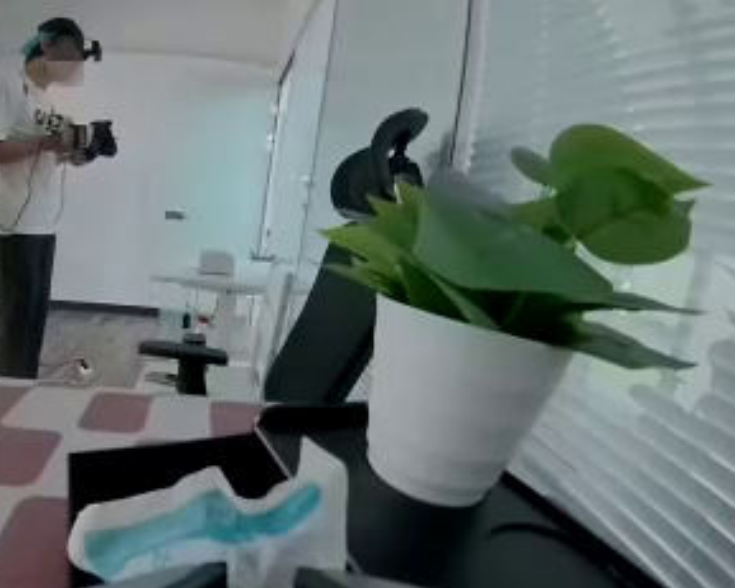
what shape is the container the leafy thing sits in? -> it's round and tapers so it's narrower at the bottom.
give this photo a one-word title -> office
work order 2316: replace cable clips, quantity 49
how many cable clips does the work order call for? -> 49 clips
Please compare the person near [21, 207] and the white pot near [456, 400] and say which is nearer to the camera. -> The white pot
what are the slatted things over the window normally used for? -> blocking or controlling sunlight
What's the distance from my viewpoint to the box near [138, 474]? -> 0.173 metres
